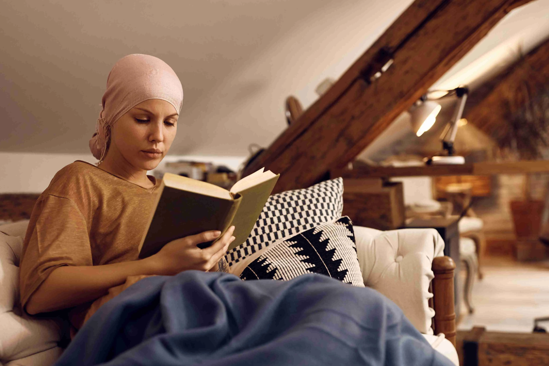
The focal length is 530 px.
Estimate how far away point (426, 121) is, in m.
2.357
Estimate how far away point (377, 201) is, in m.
2.270
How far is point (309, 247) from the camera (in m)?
1.327
